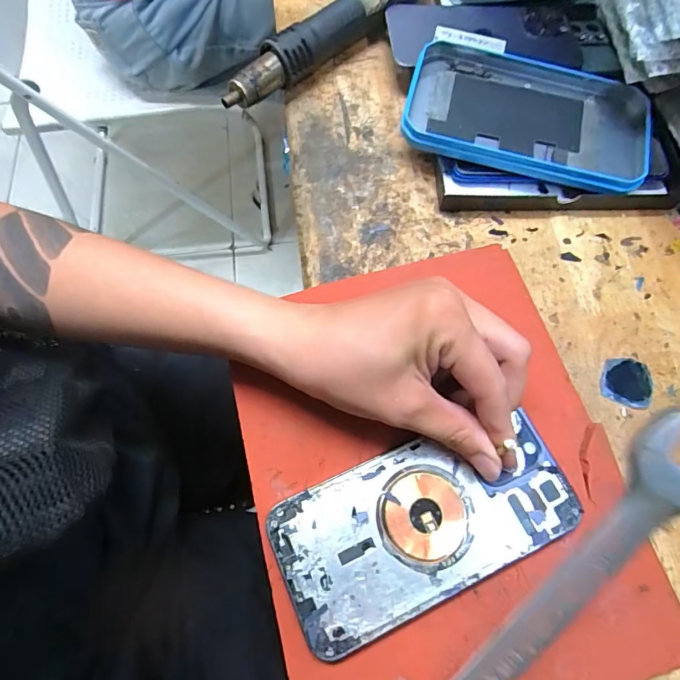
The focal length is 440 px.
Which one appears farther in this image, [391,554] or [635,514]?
[391,554]

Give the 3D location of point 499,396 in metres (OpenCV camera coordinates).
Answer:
(0.077, 0.027, 0.213)

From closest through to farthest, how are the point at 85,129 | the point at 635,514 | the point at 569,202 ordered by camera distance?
the point at 635,514 < the point at 569,202 < the point at 85,129

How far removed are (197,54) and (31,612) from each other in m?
0.775

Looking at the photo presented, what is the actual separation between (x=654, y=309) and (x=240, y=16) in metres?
0.734

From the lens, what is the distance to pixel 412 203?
0.328m

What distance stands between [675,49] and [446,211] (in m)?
0.175

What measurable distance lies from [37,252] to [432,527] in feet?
0.886

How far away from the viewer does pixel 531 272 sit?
1.010ft

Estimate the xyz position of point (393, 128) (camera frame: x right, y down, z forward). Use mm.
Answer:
(43, -171, 357)

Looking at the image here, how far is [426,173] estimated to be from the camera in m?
0.337

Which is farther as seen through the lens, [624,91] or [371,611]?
[624,91]

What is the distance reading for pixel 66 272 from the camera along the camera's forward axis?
10.08 inches

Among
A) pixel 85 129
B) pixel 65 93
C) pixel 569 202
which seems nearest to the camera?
pixel 569 202

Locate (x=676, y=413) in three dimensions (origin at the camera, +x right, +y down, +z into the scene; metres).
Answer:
(0.207, 0.045, 0.272)

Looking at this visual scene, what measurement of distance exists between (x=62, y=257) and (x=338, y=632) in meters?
0.252

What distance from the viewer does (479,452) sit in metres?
0.226

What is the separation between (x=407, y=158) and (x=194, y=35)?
0.553 meters

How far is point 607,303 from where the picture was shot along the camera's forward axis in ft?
0.980

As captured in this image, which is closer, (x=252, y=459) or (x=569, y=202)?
(x=252, y=459)

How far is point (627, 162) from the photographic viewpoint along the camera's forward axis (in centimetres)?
32.7

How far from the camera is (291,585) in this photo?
0.727 feet

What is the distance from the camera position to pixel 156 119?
50.45 inches
